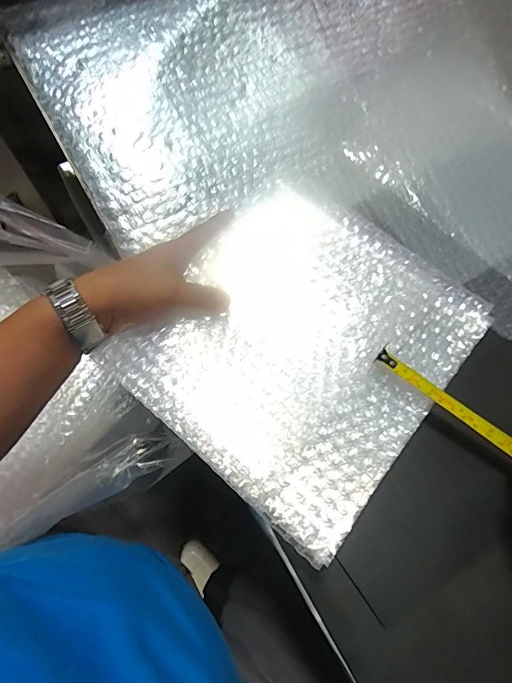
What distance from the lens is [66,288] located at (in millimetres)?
300

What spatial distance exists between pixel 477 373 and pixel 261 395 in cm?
19.4

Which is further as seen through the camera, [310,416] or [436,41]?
[436,41]

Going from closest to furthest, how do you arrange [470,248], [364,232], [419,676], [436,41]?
[419,676], [364,232], [470,248], [436,41]

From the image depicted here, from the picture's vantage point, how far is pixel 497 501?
30.6 cm

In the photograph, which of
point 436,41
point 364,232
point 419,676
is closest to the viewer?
point 419,676

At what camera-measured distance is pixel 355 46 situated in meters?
0.475

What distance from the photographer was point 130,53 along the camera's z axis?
407 millimetres

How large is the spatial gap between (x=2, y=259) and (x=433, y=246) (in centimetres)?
46.6

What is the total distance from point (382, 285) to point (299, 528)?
0.209 meters

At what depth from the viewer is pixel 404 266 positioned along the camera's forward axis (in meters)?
0.359

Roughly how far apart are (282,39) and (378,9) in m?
0.139

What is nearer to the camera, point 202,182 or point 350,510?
point 350,510

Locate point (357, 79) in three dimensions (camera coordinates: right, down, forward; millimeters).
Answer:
(116, -300, 463)

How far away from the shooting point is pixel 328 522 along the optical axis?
27.4 cm

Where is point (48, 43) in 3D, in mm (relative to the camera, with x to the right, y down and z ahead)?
(-201, -289, 391)

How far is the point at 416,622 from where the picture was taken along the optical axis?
0.274 m

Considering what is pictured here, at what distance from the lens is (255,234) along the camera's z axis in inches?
14.50

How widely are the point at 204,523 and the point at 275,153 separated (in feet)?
1.798

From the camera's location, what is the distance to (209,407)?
0.305 meters

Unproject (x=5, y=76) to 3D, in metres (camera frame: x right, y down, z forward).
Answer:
(-0.336, -0.356, 0.542)

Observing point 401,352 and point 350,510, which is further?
point 401,352

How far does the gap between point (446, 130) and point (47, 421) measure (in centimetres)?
54.4
